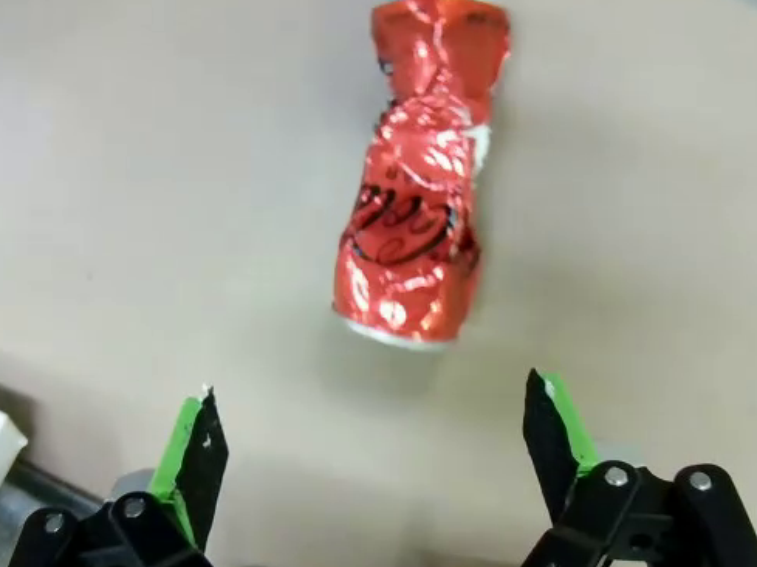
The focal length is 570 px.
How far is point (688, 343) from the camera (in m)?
0.22
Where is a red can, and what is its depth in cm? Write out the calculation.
Location: (409, 248)
Edges: (366, 156), (477, 172)
Size in pixels = √((477 − 366)² + (172 − 156)²) = 112 px
True size ≈ 4.0 cm
Depth = focal length × true size / size in pixels = 570 × 4.0 / 112 = 20.4 cm
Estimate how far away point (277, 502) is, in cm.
27.1
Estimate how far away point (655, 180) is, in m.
0.21
